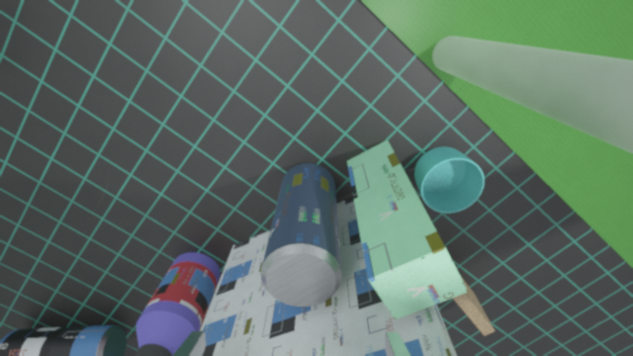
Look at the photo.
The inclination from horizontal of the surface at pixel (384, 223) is 90°.
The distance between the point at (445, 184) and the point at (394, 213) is 14.2 centimetres.
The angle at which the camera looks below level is 64°.
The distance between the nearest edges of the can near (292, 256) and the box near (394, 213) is 2.0 centimetres.
